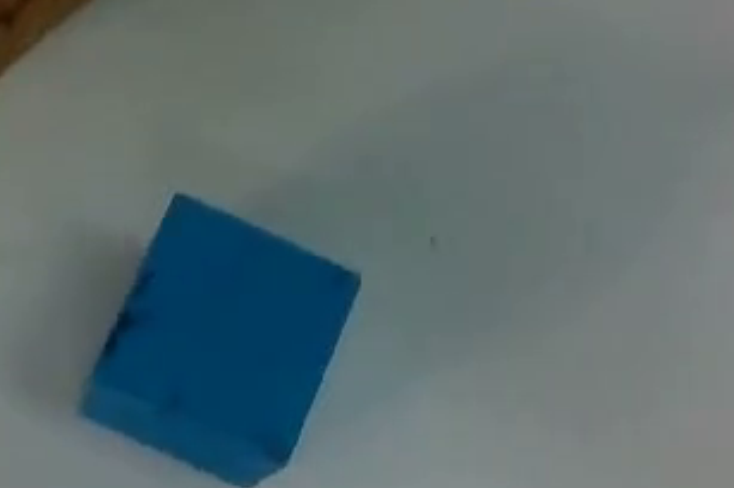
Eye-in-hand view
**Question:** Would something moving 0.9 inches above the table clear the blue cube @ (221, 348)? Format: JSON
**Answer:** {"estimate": false}

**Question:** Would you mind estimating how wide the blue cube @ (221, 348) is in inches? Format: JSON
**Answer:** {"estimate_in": 1.9}

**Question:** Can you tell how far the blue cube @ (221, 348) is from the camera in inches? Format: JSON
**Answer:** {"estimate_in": 13.4}

